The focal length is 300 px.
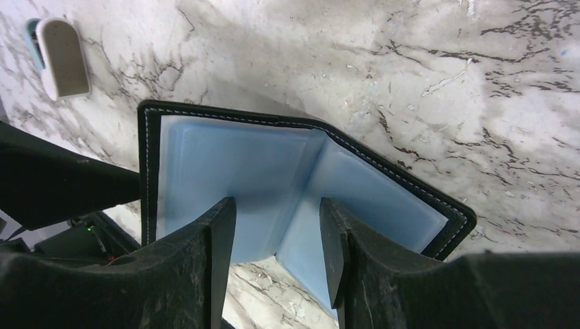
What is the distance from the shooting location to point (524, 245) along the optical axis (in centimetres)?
11.5

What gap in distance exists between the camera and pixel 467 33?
101 mm

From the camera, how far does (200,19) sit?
0.164 metres

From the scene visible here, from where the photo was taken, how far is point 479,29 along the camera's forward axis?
0.324 ft

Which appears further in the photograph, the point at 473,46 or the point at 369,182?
the point at 369,182

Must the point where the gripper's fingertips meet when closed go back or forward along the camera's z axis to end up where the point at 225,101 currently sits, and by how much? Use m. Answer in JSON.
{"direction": "forward", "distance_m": 0.028}

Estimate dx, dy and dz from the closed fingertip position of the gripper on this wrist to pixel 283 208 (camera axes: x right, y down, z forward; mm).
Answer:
(2, 5, 14)

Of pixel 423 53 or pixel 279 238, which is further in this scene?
pixel 279 238

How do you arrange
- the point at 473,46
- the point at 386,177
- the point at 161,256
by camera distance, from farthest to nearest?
the point at 386,177
the point at 473,46
the point at 161,256

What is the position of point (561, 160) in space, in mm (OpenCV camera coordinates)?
(91, -2, 99)

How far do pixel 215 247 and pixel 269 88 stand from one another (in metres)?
0.087

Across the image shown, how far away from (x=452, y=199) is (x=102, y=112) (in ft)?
0.944

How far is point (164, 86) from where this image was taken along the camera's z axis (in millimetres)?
204

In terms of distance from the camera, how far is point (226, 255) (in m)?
0.125

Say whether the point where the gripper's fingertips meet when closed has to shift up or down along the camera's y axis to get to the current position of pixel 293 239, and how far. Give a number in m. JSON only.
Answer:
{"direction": "down", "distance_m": 0.025}

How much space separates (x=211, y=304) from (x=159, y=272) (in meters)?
0.046

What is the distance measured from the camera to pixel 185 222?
14.8 cm

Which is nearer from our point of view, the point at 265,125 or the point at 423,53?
the point at 423,53

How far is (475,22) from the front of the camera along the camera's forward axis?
99mm

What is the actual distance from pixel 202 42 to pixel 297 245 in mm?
129

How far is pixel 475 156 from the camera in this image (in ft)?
0.371

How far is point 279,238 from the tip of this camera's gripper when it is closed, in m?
0.038

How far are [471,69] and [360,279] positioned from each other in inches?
3.27

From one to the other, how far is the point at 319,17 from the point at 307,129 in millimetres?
49

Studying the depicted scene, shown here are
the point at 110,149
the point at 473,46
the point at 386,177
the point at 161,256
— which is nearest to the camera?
the point at 161,256

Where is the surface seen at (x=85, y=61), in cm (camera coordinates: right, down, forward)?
(-17.7, -9.0, 25.1)

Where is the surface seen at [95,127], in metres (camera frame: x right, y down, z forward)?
(-0.194, -0.038, 0.290)
